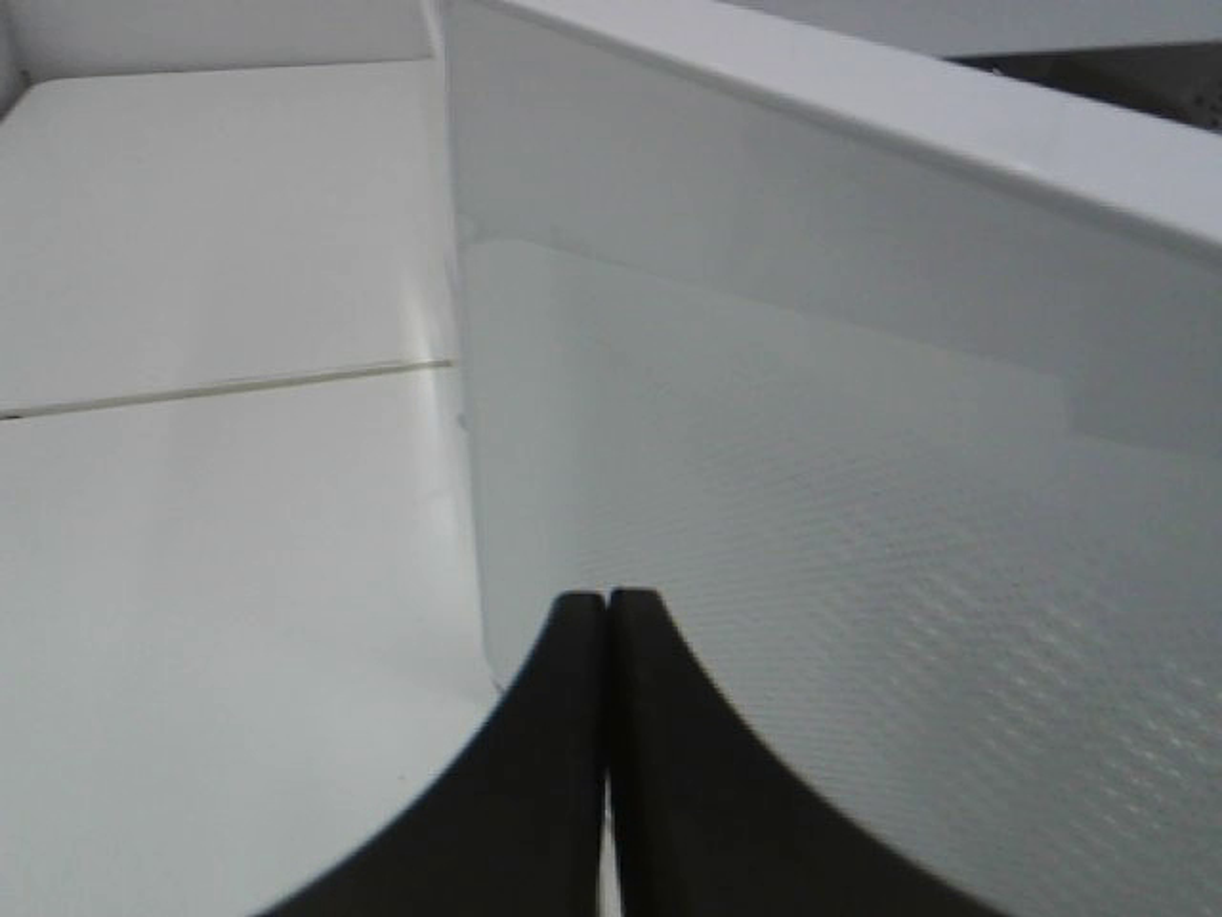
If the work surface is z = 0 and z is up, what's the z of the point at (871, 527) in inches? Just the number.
7.6

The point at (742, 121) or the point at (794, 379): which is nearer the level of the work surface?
point at (794, 379)

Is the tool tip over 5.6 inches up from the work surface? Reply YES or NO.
YES.

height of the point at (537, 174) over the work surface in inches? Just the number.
8.7

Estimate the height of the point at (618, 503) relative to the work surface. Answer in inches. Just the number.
5.9

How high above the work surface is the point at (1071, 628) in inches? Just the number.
7.8

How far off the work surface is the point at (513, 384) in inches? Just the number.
6.3

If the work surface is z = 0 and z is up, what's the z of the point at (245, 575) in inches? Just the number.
0.0

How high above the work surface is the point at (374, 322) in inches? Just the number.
0.0

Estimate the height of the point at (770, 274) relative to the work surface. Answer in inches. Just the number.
8.9

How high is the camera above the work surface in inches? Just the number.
11.9

